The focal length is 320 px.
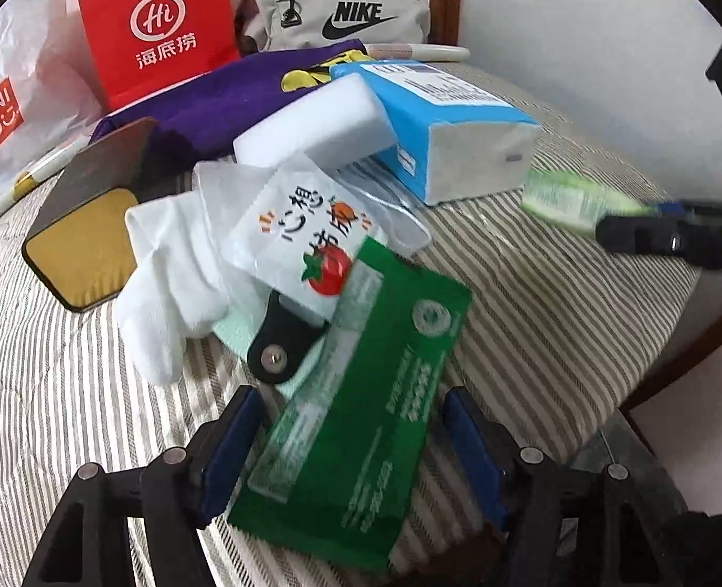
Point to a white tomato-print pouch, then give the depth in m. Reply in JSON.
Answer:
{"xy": [300, 243], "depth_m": 0.127}

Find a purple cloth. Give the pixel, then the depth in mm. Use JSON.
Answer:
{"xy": [201, 106], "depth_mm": 319}

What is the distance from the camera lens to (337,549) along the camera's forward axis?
0.080m

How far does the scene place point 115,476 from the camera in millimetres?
59

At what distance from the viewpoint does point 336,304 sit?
12.7cm

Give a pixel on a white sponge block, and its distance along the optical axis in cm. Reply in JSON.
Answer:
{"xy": [316, 122], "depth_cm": 13.9}

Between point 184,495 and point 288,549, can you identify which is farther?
point 288,549

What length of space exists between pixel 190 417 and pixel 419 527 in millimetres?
98

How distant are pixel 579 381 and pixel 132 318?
193 millimetres

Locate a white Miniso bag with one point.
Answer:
[7, 101]

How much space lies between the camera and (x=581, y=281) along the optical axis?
160 mm

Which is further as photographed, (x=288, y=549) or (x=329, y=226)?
(x=329, y=226)

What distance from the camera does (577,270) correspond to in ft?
0.541

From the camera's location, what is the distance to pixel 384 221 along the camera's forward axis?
0.178 meters

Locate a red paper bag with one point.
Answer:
(159, 22)

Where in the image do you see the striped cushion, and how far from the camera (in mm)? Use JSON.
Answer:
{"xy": [542, 285], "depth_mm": 157}

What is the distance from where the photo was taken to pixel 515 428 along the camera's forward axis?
0.111 m

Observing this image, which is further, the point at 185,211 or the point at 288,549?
the point at 185,211

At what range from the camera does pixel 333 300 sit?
12.7 cm

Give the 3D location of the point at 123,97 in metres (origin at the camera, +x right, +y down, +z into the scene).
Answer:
(-0.365, -0.312, 0.330)

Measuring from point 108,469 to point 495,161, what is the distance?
0.261m

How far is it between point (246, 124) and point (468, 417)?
0.256m

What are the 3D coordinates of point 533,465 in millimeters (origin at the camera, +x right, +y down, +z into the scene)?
(46, 44, 67)
